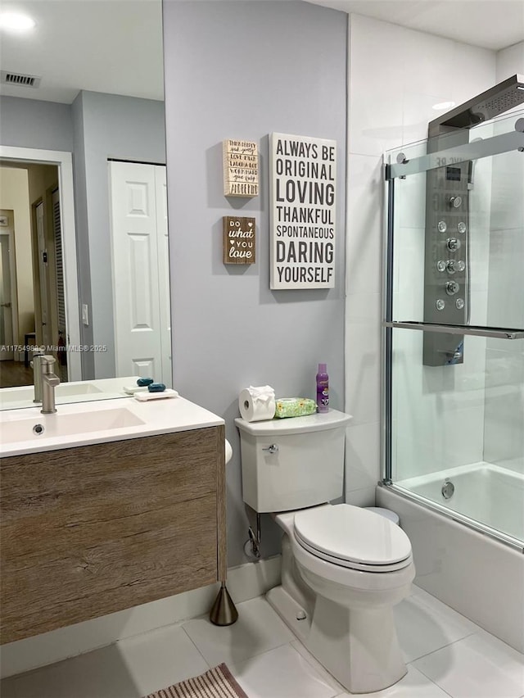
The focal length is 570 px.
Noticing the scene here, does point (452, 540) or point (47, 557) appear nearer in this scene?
point (47, 557)

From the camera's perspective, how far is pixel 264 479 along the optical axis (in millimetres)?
2158

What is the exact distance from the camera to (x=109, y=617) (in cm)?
206

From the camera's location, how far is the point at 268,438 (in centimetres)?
215

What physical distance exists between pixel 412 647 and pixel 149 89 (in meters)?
2.16

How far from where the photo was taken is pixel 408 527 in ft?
8.14

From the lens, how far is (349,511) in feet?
6.90

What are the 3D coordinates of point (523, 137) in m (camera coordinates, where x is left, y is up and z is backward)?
(-0.92, 0.75, -2.02)

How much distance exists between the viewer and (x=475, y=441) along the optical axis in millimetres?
2600

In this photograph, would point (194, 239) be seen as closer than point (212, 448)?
No

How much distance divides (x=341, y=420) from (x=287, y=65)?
1.40 m

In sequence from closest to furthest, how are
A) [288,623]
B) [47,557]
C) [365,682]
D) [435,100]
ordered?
[47,557]
[365,682]
[288,623]
[435,100]

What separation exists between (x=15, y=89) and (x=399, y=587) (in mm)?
1953

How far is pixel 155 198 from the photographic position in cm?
202

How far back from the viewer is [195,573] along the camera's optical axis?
1643mm

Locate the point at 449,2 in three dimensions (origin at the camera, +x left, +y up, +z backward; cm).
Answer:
(-75, 138, -229)

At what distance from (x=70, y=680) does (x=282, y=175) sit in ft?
6.36

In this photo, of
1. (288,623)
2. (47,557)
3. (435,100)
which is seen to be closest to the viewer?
(47,557)

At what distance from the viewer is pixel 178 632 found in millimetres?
2129

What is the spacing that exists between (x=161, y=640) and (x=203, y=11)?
2.27 meters

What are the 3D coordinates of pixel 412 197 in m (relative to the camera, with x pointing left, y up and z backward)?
(-0.65, 0.66, -2.48)

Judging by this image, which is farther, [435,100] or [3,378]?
[435,100]

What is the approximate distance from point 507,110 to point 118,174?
1.57 metres
